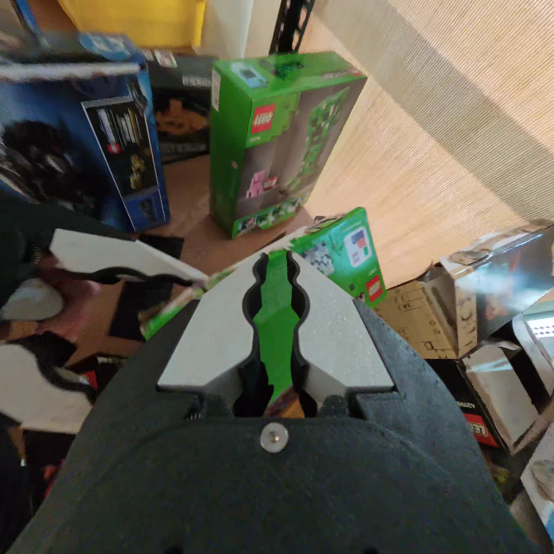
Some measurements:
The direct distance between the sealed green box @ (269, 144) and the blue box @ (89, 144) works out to 8.0 inches.
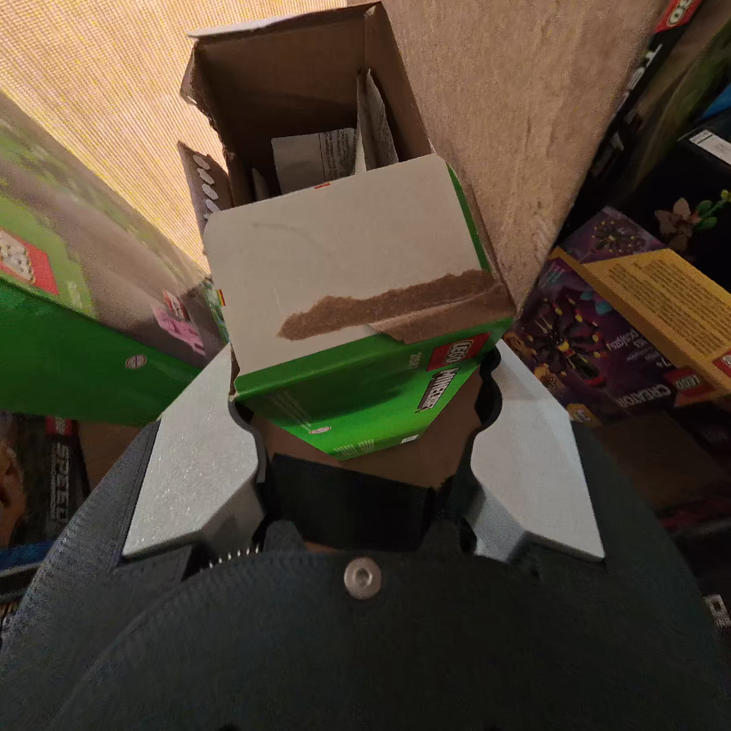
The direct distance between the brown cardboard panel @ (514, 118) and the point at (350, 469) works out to 12.1 inches.
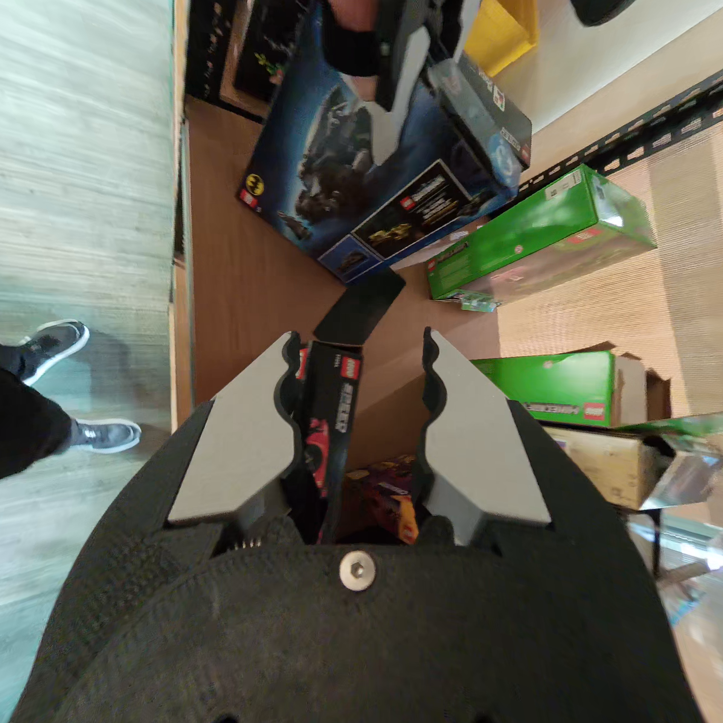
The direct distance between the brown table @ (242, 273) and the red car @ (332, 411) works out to 8.8 inches.
